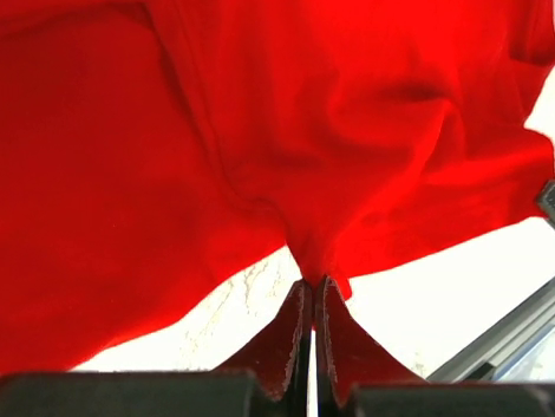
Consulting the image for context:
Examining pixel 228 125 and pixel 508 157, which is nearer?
pixel 228 125

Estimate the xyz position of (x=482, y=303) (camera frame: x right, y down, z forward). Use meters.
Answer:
(0.177, 0.081, 0.382)

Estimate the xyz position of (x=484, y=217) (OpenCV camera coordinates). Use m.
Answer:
(0.091, 0.004, 0.197)

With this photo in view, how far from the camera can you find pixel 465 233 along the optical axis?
0.650 ft

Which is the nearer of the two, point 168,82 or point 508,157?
point 168,82

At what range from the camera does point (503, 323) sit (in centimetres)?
44.4

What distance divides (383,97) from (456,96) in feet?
0.16

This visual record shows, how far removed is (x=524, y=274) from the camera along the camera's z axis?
42.6cm

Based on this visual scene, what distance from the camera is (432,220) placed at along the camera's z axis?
192mm

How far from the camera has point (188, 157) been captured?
0.497 feet

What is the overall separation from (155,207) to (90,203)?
21 millimetres

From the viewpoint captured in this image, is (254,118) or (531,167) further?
(531,167)

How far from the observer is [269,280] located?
206 millimetres

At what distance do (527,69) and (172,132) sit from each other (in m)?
0.21

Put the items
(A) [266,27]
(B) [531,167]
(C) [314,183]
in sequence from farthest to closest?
(B) [531,167] > (C) [314,183] > (A) [266,27]

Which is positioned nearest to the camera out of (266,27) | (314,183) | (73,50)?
(73,50)

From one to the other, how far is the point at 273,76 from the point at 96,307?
0.306ft

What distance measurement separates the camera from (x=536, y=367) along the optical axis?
0.61 metres

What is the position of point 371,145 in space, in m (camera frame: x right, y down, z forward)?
(0.036, -0.024, 0.176)

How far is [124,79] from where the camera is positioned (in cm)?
13.0

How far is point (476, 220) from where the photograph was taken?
0.20 metres

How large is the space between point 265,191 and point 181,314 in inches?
2.13

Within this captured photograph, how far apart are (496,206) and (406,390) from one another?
0.610ft
